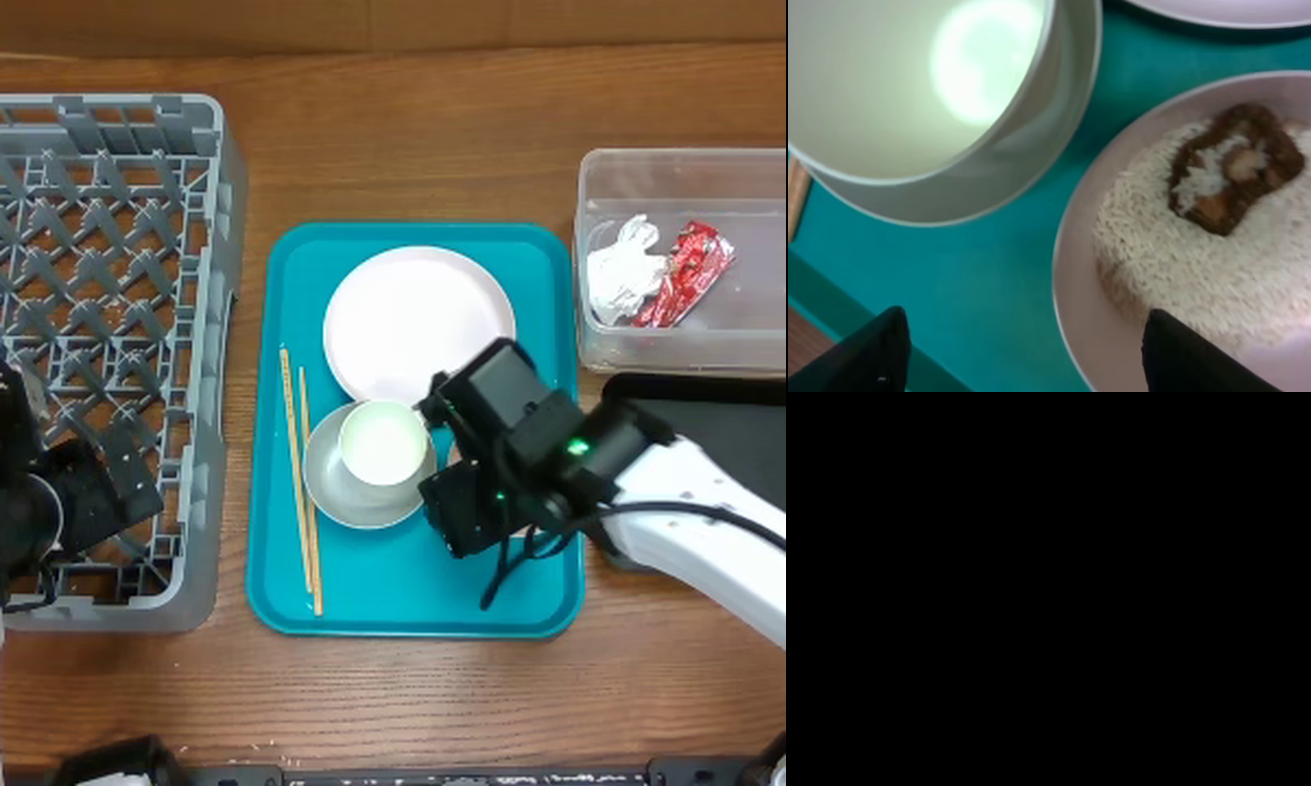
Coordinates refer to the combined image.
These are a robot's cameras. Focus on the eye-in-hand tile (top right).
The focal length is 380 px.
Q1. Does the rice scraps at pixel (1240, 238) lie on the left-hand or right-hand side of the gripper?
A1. Right

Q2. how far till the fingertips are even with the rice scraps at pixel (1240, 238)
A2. Approx. 5.2 centimeters

